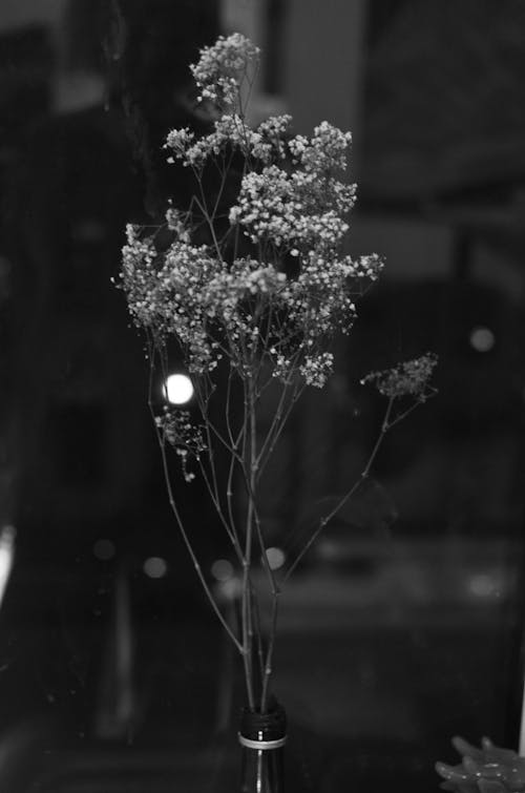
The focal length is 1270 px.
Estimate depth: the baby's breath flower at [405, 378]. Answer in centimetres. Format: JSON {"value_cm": 81.5}
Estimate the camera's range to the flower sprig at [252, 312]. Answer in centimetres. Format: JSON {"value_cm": 82.0}
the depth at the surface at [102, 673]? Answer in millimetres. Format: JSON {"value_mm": 964}
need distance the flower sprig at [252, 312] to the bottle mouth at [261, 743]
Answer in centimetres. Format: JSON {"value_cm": 27.5}
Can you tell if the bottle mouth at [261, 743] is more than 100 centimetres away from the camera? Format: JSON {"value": false}
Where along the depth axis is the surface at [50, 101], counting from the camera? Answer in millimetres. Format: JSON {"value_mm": 921}
